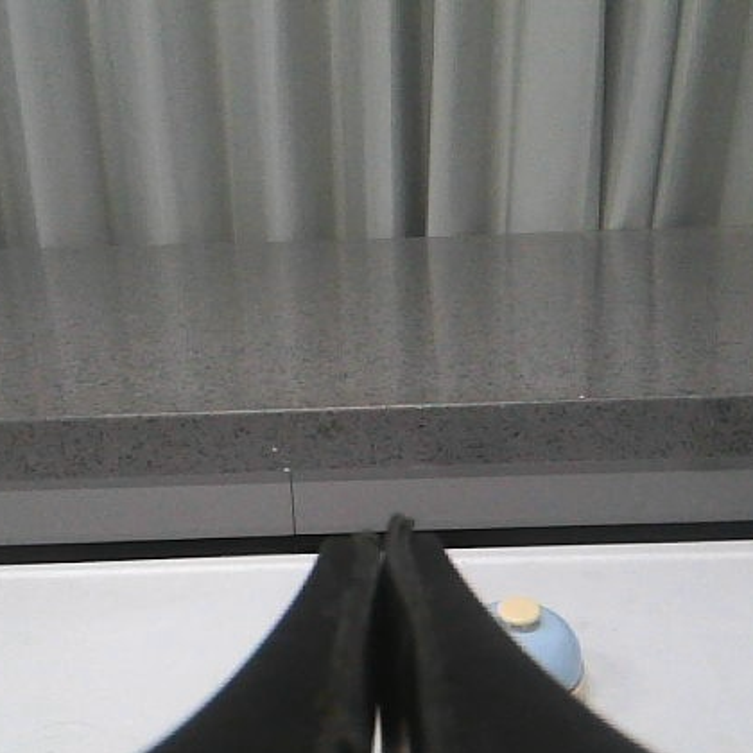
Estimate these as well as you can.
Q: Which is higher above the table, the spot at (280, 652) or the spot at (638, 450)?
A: the spot at (280, 652)
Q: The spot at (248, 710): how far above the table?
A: 22.2 cm
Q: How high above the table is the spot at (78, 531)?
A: 1.7 cm
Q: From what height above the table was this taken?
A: 27.1 cm
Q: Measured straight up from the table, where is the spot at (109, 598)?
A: 0.0 cm
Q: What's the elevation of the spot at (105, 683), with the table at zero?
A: 0.0 cm
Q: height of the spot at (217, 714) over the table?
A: 22.2 cm
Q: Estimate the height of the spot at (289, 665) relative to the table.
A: 21.9 cm
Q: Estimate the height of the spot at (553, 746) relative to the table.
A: 22.2 cm
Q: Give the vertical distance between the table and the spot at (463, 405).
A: 9.6 cm
